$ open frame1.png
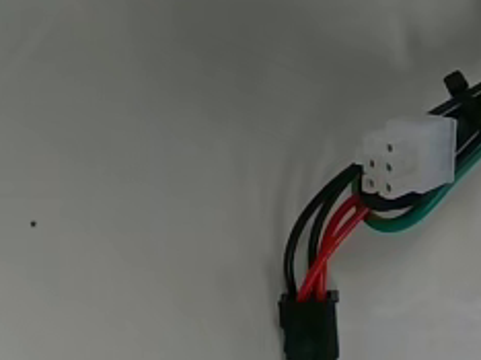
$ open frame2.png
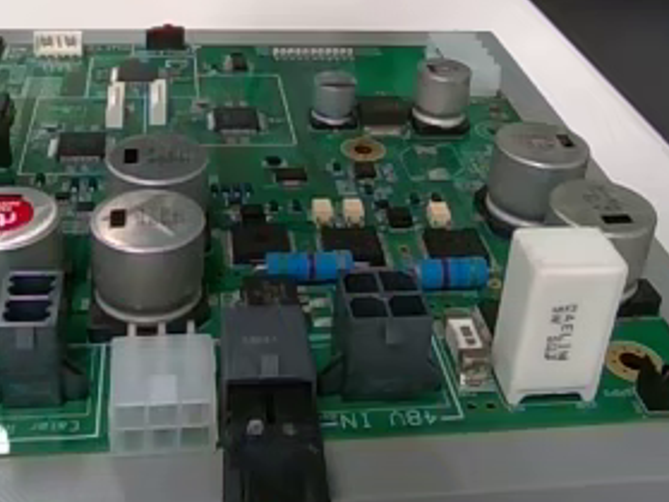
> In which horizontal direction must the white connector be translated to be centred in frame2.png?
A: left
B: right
B
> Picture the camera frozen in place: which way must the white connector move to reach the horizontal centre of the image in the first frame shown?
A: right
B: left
B
